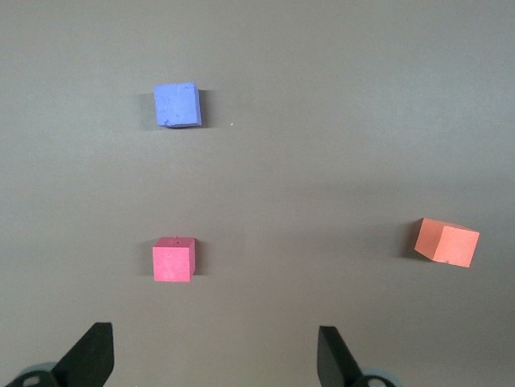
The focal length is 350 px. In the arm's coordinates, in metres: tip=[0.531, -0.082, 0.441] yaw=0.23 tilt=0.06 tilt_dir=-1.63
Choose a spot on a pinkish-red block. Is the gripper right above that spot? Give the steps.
Pinkish-red block: at (174, 252)
Spot straight below the gripper: (236, 212)
Offset right in the picture ≈ -0.099 m
Offset up in the picture ≈ -0.056 m
Picture right, in the arm's axes = (cos(yaw), sin(yaw)) = (cos(0.23), sin(0.23)) = (0.974, 0.228)
Picture up, in the arm's axes = (-sin(yaw), cos(yaw)) = (-0.228, 0.974)
Move = offset right × picture right + offset up × picture up = -0.099 × (0.974, 0.228) + (-0.056) × (-0.228, 0.974) = (-0.084, -0.077) m
Goal = tip + move = (0.531, -0.082) + (-0.084, -0.077) = (0.447, -0.159) m
Distance to move = √((-0.084)² + (-0.077)²) = 0.114 m
Lined up (within 0.02 m)? 0.114 ≥ 0.02, so no
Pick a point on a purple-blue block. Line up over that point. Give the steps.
Purple-blue block: at (178, 110)
Spot straight below the gripper: (236, 212)
Offset right in the picture ≈ -0.083 m
Offset up in the picture ≈ 0.164 m
Picture right, in the arm's axes = (cos(yaw), sin(yaw)) = (cos(0.23), sin(0.23)) = (0.974, 0.228)
Picture up, in the arm's axes = (-sin(yaw), cos(yaw)) = (-0.228, 0.974)
Move = offset right × picture right + offset up × picture up = -0.083 × (0.974, 0.228) + 0.164 × (-0.228, 0.974) = (-0.118, 0.141) m
Goal = tip + move = (0.531, -0.082) + (-0.118, 0.141) = (0.413, 0.059) m
Distance to move = √((-0.118)² + 0.141²) = 0.184 m
Lined up before moving (within 0.02 m)? 0.184 ≥ 0.02, so no
